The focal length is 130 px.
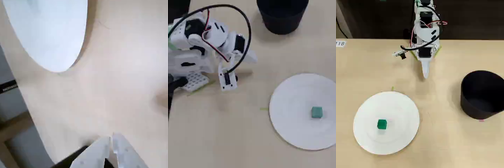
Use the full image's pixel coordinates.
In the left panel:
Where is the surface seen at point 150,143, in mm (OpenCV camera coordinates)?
(46, 41, 86)

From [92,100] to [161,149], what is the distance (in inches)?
2.30

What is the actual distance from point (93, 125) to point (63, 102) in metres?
0.045

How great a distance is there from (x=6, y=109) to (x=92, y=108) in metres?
0.492

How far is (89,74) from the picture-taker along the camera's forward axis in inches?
3.88

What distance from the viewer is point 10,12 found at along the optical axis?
0.412 ft

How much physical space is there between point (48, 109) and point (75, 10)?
0.144m

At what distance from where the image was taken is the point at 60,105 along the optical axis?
15.4cm

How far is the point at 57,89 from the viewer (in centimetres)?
14.2

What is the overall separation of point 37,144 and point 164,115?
60.6 cm

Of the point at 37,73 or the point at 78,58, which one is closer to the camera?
the point at 78,58

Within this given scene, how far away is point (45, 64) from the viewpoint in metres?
0.128

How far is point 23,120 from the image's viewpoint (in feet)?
1.635

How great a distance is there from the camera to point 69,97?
0.432 feet

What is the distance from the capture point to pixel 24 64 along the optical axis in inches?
6.85

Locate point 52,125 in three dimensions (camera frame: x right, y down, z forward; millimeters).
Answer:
(-52, 69, 202)

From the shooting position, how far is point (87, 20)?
8.1 centimetres

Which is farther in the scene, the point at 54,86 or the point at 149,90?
the point at 54,86

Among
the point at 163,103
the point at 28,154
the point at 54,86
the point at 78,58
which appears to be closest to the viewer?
the point at 163,103

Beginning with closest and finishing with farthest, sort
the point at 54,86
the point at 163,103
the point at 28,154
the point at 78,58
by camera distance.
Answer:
the point at 163,103 < the point at 78,58 < the point at 54,86 < the point at 28,154

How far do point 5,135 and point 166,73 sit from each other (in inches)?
22.43

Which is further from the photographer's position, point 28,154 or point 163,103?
point 28,154

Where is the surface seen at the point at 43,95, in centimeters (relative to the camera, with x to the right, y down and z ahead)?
(-5.6, 1.6, 17.5)
